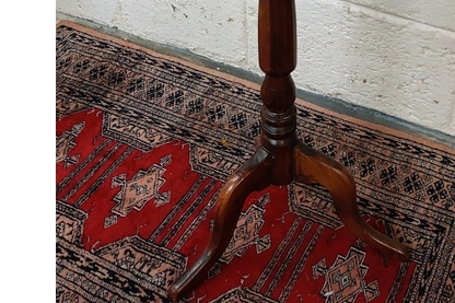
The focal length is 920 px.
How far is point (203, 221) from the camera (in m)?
1.63
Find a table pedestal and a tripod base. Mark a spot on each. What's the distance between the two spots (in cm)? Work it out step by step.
Table pedestal: pixel (280, 139), depth ~ 149.1 cm
Tripod base: pixel (263, 179), depth ~ 151.8 cm
Gap across the image ~ 7.5 cm
Depth gap = 151.8 - 149.1 = 2.7 cm
Total distance = sqrt(gap across the image**2 + depth gap**2) = sqrt(7.5**2 + 2.7**2) = 8.0 cm
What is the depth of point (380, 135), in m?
1.80
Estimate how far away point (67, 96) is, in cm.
192.1
